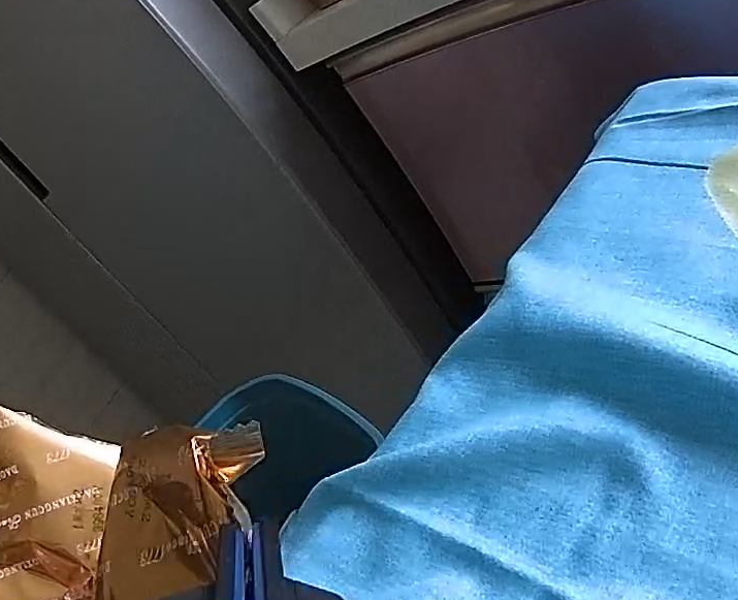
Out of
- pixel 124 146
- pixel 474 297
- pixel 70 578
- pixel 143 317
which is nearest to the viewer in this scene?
pixel 70 578

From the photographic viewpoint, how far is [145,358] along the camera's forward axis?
1.211 m

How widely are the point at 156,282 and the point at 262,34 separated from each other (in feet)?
1.523

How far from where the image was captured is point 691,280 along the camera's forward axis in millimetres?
207

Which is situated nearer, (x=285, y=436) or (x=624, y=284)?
(x=624, y=284)

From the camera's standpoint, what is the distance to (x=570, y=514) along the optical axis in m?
0.171

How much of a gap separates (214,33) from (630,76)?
387 millimetres

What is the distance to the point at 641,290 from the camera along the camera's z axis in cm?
21.5

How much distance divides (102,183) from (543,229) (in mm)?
684

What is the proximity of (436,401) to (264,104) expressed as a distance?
0.470m

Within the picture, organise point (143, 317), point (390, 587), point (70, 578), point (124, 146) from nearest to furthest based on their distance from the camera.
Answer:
point (390, 587)
point (70, 578)
point (124, 146)
point (143, 317)

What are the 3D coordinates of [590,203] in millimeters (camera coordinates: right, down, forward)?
(99, -44, 268)

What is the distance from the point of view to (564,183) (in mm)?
594

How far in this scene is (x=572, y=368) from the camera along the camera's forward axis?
206 mm

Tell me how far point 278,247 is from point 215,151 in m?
0.140

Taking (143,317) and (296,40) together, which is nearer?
(296,40)

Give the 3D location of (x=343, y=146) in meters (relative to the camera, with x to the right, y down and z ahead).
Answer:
(-0.024, -0.169, 0.685)

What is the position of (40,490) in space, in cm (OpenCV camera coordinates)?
(-12.3, 7.1, 20.9)

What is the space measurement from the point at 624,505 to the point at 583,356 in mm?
56

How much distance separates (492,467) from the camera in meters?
0.195

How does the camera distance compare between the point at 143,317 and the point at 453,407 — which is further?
the point at 143,317

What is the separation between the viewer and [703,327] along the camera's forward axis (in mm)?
187

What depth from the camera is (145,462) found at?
6.31 inches
